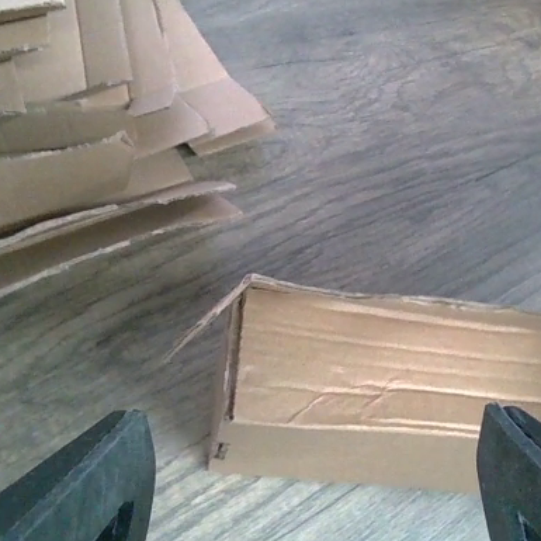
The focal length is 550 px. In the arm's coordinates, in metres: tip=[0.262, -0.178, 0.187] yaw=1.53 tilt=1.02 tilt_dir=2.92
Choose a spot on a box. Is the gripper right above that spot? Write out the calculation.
Box: at (343, 387)
Going straight down, the gripper lands at: (202, 527)
Gap right in the image ~ 0.035 m
Gap up in the image ~ 0.037 m
Image right, in the arm's axes = (cos(yaw), sin(yaw)) = (cos(1.53), sin(1.53)) = (0.041, 0.999)
Image up, in the arm's axes = (-sin(yaw), cos(yaw)) = (-0.999, 0.041)
Move = gap right * image right + gap up * image up = 0.035 * (0.041, 0.999) + 0.037 * (-0.999, 0.041) = (-0.036, 0.036) m
New position = tip + move = (0.262, -0.178) + (-0.036, 0.036) = (0.226, -0.142) m
Distance to move = sqrt((-0.036)**2 + 0.036**2) = 0.051 m
Lined up (within 0.02 m)? 0.051 >= 0.02, so no
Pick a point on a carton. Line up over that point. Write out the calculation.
Carton: at (9, 263)
Going straight down, the gripper lands at: (202, 527)
Gap right in the image ~ -0.095 m
Gap up in the image ~ 0.094 m
Image right, in the arm's axes = (cos(yaw), sin(yaw)) = (cos(1.53), sin(1.53)) = (0.041, 0.999)
Image up, in the arm's axes = (-sin(yaw), cos(yaw)) = (-0.999, 0.041)
Move = gap right * image right + gap up * image up = -0.095 * (0.041, 0.999) + 0.094 * (-0.999, 0.041) = (-0.098, -0.091) m
New position = tip + move = (0.262, -0.178) + (-0.098, -0.091) = (0.164, -0.269) m
Distance to move = sqrt((-0.098)**2 + (-0.091)**2) = 0.134 m
Lined up to begin with (within 0.02 m)? 0.134 >= 0.02, so no
